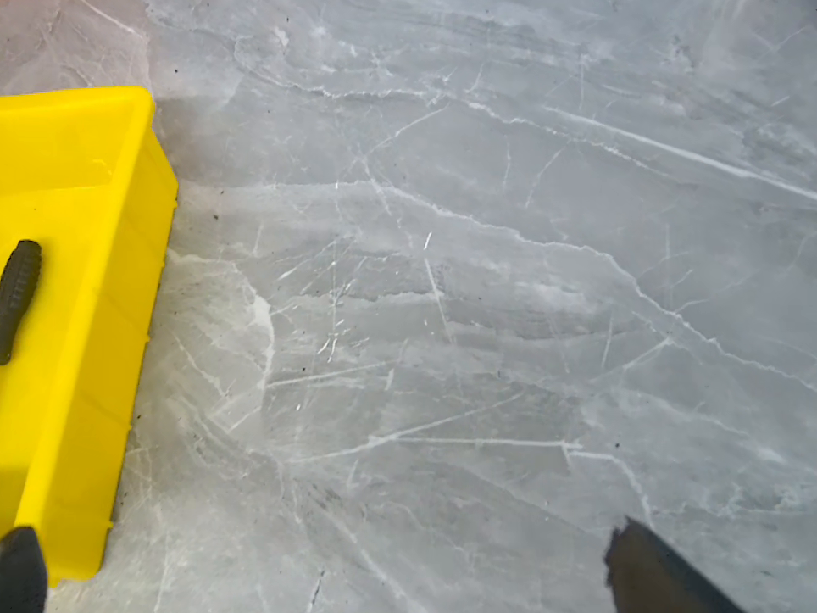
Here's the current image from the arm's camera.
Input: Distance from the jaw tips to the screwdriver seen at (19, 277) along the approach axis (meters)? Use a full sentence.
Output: Measured along the approach axis, the fingertips are short of the screwdriver seen at (19, 277) by 0.234 m.
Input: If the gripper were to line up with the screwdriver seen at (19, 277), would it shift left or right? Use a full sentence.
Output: Relative to the gripper, the screwdriver seen at (19, 277) is on the left.
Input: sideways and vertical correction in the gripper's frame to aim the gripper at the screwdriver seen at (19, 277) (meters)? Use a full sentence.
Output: The sideways and vertical offset from the gripper's axis to the screwdriver seen at (19, 277) is 0.190 m to the left and 0.087 m down.
